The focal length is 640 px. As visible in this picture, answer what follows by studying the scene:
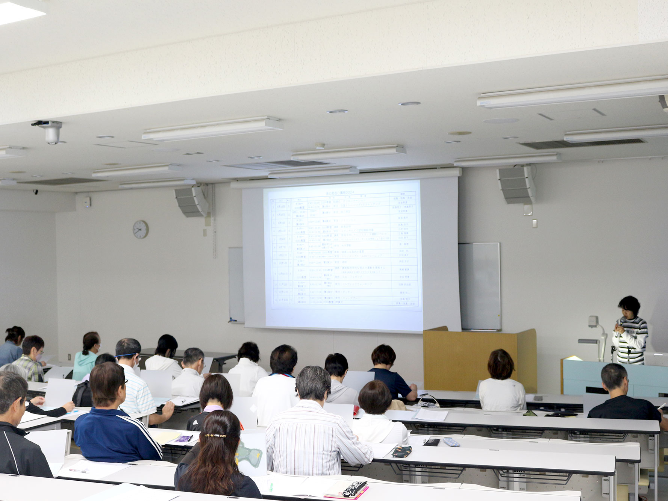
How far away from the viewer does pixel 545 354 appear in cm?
774

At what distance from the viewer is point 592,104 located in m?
4.53

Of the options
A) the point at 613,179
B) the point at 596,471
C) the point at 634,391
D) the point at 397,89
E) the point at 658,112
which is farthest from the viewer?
the point at 613,179

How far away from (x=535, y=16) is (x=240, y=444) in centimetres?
262

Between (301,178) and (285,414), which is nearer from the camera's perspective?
(285,414)

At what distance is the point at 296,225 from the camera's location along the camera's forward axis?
9163 mm

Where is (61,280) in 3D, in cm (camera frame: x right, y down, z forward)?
(-482, 53, 1151)

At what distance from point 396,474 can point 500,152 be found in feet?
13.2

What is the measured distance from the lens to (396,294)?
8530 millimetres

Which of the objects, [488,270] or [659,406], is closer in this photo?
[659,406]

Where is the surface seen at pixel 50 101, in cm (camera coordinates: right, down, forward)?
(-202, -106, 465)

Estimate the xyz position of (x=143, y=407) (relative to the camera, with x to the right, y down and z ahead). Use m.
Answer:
(-1.41, 1.16, 4.79)

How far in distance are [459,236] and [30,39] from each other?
5.61 metres

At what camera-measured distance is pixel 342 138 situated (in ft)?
19.6

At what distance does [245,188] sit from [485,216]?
3.50 m

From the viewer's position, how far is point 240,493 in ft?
8.62

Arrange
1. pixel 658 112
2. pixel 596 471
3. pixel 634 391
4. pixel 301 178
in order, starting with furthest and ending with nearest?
1. pixel 301 178
2. pixel 634 391
3. pixel 658 112
4. pixel 596 471

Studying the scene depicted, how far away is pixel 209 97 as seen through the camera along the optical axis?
164 inches

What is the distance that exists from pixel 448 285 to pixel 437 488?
512cm

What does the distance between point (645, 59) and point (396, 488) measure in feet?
8.36

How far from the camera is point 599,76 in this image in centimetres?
369

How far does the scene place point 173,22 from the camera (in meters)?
3.72

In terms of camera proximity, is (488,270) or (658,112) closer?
(658,112)
